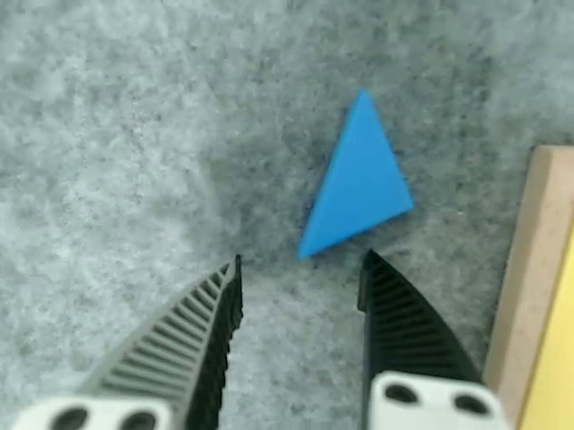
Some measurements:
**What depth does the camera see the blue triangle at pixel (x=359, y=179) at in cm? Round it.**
11

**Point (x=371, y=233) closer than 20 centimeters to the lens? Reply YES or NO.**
YES

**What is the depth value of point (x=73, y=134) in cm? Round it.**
11

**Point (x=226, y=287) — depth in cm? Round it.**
10

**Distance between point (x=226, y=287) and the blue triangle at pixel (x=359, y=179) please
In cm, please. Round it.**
4

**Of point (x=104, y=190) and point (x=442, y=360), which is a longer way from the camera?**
point (x=104, y=190)

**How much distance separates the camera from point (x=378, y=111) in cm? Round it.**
11

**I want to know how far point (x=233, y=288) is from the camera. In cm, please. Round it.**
11

